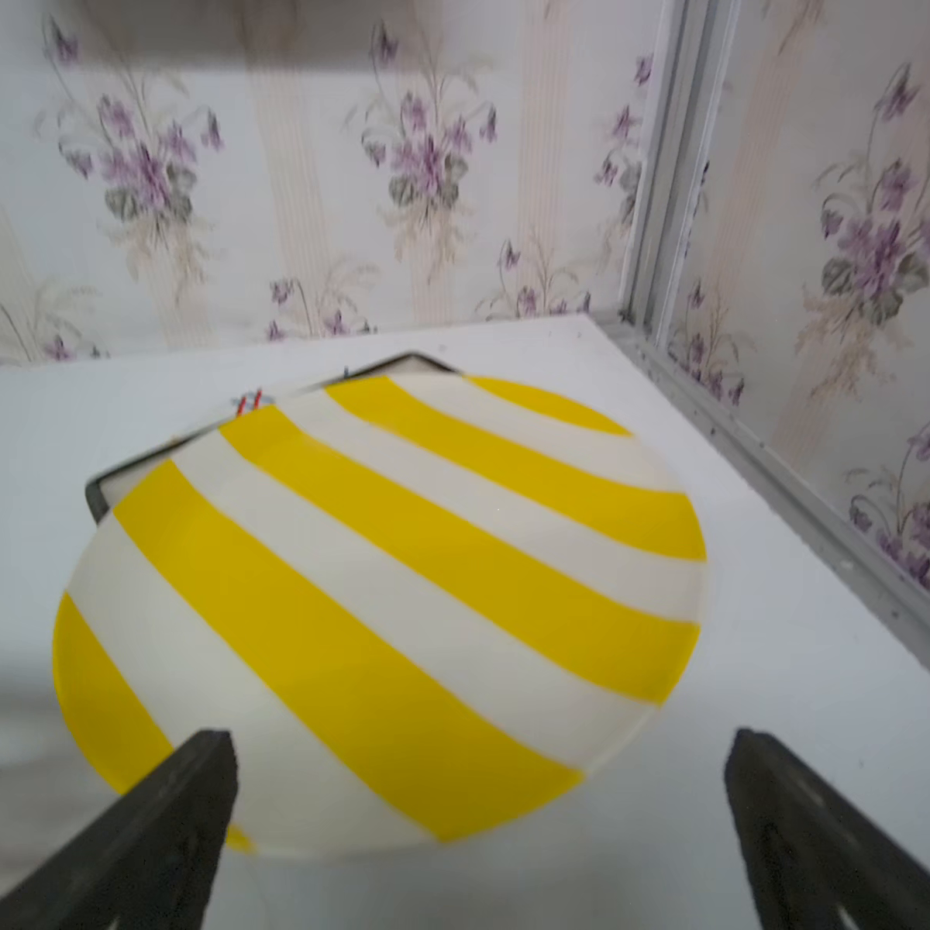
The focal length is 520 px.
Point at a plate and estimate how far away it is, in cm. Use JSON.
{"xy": [398, 579], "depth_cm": 23.1}
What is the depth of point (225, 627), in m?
0.21
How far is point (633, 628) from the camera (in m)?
0.19
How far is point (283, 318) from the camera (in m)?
0.49
